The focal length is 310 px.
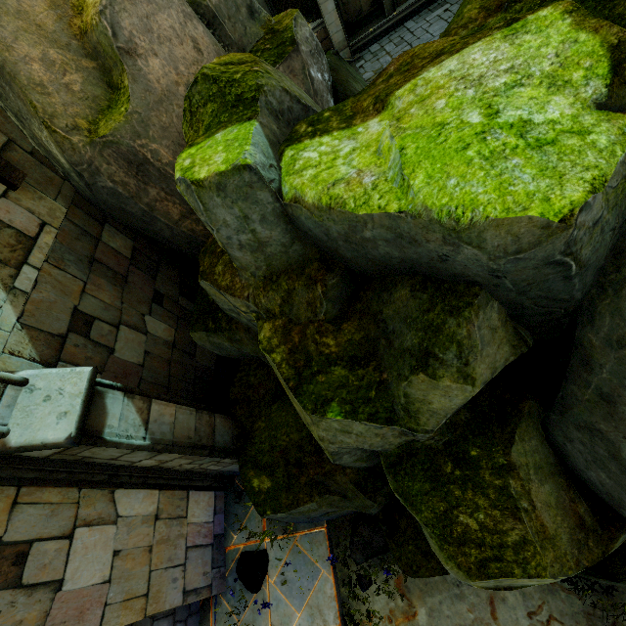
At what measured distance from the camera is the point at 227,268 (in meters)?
3.89

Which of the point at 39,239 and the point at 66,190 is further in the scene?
the point at 66,190

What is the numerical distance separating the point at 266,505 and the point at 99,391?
2654 millimetres

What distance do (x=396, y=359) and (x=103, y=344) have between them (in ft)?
15.3

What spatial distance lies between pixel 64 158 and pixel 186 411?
369 cm

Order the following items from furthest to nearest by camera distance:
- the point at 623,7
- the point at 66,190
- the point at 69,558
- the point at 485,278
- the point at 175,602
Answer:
the point at 66,190 > the point at 175,602 > the point at 69,558 > the point at 623,7 > the point at 485,278

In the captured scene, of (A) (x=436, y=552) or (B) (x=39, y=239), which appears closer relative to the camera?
(A) (x=436, y=552)

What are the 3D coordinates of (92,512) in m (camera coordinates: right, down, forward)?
(-2.82, 2.54, 4.00)

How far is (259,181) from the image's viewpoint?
8.98 feet

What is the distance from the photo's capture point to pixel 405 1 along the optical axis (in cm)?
1748

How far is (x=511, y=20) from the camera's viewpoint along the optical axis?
96.0 inches

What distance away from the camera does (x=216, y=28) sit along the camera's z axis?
484 cm

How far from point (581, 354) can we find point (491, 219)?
145 centimetres

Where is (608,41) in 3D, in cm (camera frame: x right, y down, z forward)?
(185, -169, 195)

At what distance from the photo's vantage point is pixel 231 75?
3119 millimetres

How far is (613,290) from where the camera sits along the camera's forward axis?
215 centimetres

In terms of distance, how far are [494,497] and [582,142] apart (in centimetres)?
263

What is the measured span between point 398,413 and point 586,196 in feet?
6.74

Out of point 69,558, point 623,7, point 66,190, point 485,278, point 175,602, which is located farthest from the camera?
point 66,190

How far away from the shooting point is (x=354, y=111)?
113 inches

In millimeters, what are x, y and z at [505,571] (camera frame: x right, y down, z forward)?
(1533, 2063, 2496)

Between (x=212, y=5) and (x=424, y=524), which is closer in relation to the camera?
(x=424, y=524)

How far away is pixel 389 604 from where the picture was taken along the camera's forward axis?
434 cm
